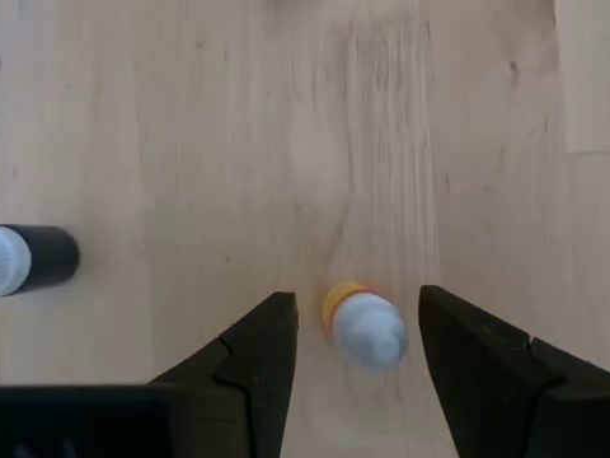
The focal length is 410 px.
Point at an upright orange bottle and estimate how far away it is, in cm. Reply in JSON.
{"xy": [362, 325], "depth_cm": 9.7}
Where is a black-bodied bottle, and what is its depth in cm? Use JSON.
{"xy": [0, 258], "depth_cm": 9.1}
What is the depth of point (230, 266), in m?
0.125
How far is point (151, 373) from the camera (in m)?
0.123
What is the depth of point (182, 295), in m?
0.124
